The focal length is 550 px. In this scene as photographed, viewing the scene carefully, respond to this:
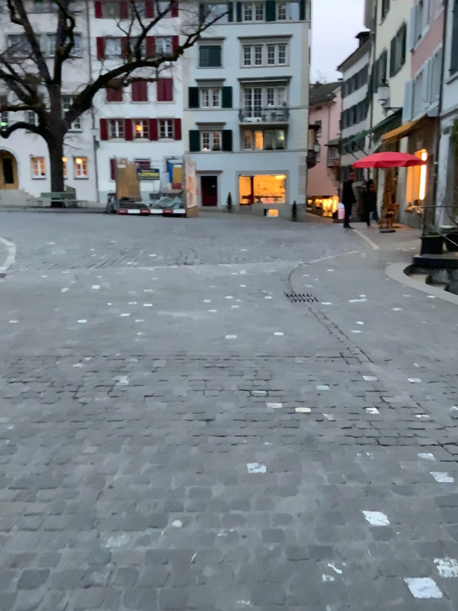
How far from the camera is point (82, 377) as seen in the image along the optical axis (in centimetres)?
393

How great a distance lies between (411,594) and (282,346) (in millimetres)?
2986

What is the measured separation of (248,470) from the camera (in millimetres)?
2677

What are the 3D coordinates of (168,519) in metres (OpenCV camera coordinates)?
(-0.25, 0.87, 2.26)

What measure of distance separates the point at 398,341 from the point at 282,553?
127 inches

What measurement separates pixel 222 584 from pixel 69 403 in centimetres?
188

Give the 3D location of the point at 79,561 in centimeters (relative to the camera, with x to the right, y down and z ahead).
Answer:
(-53, 91, 199)

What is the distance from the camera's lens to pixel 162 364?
168 inches

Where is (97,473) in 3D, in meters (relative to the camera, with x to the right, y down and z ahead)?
(-0.61, 0.79, 2.61)

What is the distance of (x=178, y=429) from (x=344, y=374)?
4.97ft

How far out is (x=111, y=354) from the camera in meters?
4.47

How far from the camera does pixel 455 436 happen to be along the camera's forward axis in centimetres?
308

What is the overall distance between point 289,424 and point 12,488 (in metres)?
1.52

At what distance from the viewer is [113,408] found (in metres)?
3.39

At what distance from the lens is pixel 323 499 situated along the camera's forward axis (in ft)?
8.00

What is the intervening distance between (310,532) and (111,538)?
0.77 m

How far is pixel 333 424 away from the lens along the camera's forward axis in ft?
10.6

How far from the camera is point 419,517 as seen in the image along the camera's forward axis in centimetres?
232
